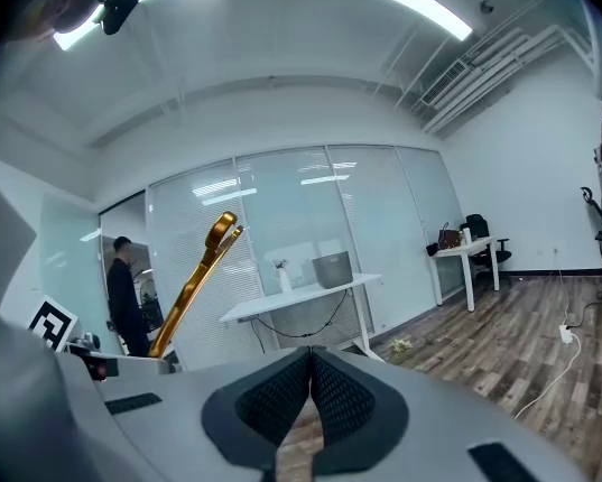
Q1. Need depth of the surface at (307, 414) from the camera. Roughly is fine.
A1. Depth: 0.9 metres.

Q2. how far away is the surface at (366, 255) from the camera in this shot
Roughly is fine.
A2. The depth is 1.8 metres.

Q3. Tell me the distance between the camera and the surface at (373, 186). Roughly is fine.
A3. Its depth is about 2.0 metres.

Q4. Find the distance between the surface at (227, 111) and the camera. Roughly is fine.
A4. 1.9 metres, roughly.

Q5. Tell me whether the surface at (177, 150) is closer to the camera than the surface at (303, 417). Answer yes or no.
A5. no

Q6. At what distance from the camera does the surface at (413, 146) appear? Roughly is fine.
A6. Looks like 2.3 metres.

